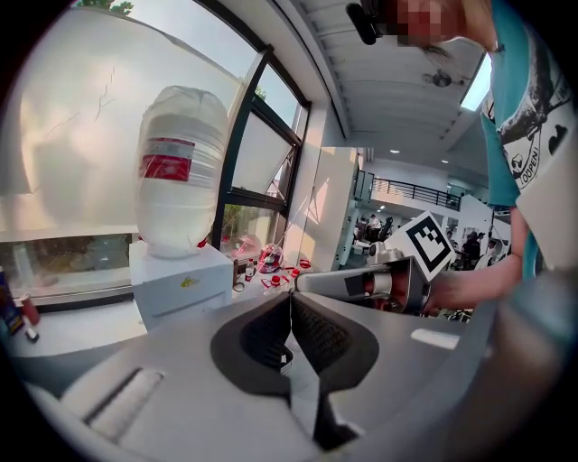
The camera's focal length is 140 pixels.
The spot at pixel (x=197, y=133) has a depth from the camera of 24.9 cm.
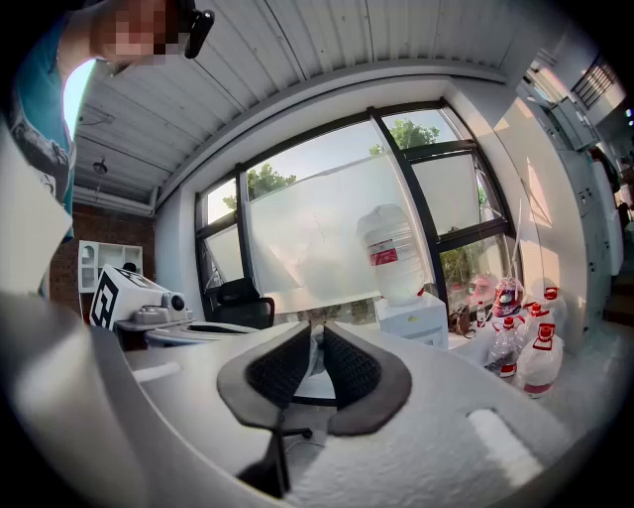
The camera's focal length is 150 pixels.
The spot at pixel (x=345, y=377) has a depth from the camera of 7.1 cm.
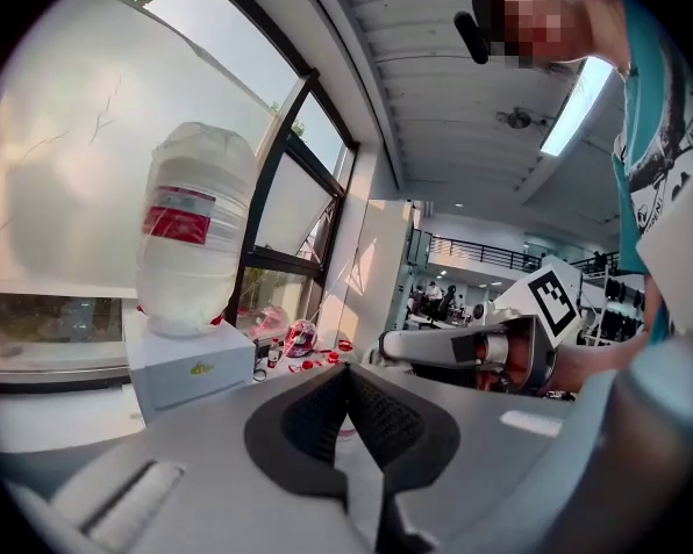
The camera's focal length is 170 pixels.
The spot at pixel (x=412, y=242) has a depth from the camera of 187.4 cm.
